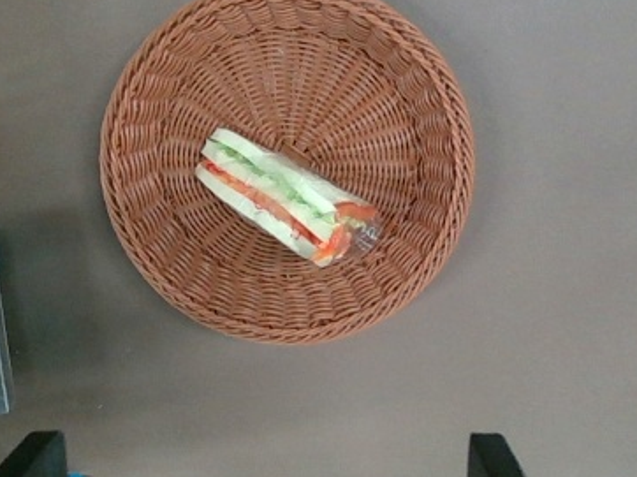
The basket weave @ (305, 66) closer than 26 in to the fingertips? Answer in JSON.
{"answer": true}
